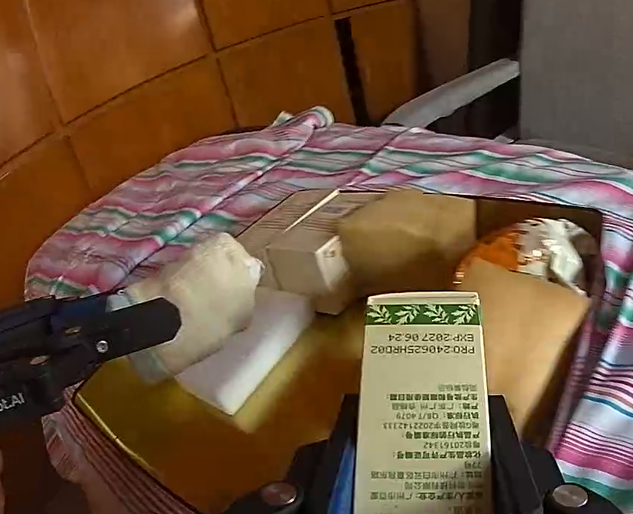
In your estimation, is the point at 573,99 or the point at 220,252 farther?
the point at 573,99

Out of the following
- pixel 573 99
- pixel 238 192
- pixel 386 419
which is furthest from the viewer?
pixel 573 99

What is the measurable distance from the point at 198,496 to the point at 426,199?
24.5 cm

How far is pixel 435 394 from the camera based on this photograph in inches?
3.81

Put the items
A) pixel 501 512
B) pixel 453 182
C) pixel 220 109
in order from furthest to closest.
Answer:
pixel 220 109 → pixel 453 182 → pixel 501 512

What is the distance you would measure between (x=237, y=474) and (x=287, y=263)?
14.7 cm

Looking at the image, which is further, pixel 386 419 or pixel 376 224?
pixel 376 224

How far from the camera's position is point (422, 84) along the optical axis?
1449 mm

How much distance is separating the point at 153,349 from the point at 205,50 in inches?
36.72

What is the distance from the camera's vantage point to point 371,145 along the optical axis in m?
0.616

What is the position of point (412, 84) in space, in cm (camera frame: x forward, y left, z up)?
(141.0, -29.2, 57.1)

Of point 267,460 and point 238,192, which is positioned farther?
point 238,192

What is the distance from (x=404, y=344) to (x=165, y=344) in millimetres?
126

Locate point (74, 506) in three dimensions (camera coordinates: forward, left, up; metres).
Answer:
(0.254, 0.180, -0.164)

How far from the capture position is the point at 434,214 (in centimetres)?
29.5

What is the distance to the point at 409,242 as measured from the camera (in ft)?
0.940

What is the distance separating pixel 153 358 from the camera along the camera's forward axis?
0.195m

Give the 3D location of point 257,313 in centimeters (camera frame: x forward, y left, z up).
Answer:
(32.3, 4.3, -3.9)

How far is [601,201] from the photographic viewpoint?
1.147ft

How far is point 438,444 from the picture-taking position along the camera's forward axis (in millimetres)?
89

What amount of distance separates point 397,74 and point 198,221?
3.375 feet

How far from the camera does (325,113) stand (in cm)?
74.9

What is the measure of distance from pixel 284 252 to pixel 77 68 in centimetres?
75.0
